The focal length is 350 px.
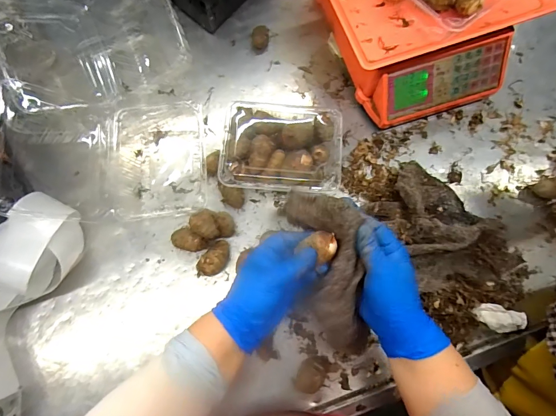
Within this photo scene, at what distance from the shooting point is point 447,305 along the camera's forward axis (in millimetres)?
511

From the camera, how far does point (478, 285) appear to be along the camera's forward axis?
510 millimetres

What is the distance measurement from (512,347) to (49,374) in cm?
65.1

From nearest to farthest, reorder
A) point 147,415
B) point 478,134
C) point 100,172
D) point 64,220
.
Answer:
point 147,415
point 64,220
point 100,172
point 478,134

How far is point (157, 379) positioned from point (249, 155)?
0.304m

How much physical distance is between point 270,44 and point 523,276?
55.4 cm

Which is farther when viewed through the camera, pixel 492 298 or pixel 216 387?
pixel 492 298

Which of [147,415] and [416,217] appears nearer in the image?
[147,415]

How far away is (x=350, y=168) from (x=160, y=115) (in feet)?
1.049

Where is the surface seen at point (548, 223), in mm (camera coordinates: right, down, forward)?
(422, 24, 546)

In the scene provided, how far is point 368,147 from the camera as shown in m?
0.561

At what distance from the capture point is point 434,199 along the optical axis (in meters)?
0.519

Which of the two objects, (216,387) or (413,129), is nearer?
(216,387)

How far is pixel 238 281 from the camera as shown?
0.376 m

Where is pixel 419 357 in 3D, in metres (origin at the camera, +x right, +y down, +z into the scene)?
(0.138, 0.146, 0.342)

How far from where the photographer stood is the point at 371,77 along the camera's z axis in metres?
0.529

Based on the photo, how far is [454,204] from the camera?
1.696ft

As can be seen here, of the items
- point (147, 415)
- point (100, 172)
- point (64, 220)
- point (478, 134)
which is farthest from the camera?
point (478, 134)

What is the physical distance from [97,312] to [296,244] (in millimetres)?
323

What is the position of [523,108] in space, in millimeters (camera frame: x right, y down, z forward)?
(411, -167, 586)

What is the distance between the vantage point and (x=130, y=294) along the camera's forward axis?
0.513 meters

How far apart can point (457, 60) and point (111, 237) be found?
1.930 feet

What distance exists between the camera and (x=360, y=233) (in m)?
0.363
